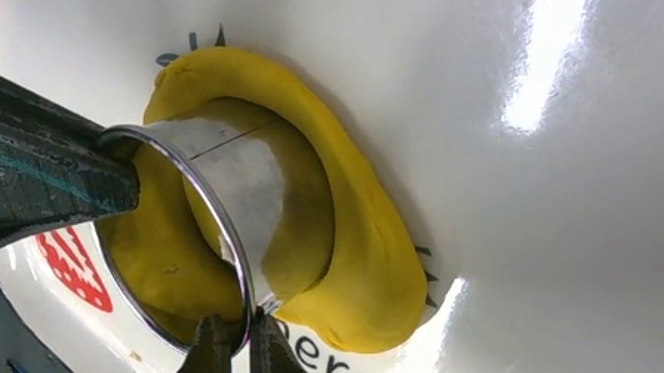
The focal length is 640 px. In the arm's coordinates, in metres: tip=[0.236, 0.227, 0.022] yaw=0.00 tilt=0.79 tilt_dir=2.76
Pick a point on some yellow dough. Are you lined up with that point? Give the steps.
Yellow dough: pixel (359, 308)
Where the gripper would land if it went straight down: (292, 294)
Error right in the picture ≈ 0.021 m
Error up in the picture ≈ 0.009 m, ignoring height (the point only appears below the landing spot because of the viewpoint)
Picture right, in the arm's axes = (cos(yaw), sin(yaw)) = (cos(0.00), sin(0.00)) = (1.000, 0.000)
Picture up, in the arm's axes = (-sin(yaw), cos(yaw)) = (0.000, 1.000)
Move = error right × picture right + error up × picture up = 0.021 × (1.000, 0.000) + 0.009 × (0.000, 1.000) = (0.021, 0.009) m
Goal = tip + move = (0.236, 0.227) + (0.021, 0.009) = (0.257, 0.236) m
Distance to move = √(0.021² + 0.009²) = 0.023 m
Lined up (within 0.02 m)? 0.023 ≥ 0.02, so no
